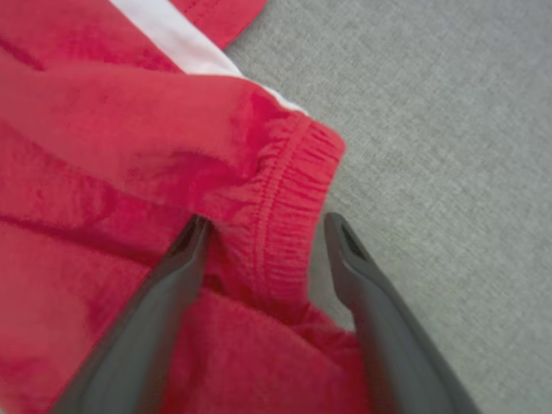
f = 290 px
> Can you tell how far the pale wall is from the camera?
not in frame
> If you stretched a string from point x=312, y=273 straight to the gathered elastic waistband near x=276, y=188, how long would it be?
about 40 millimeters
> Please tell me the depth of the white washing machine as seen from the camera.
no white washing machine visible
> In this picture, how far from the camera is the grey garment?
no grey garment visible
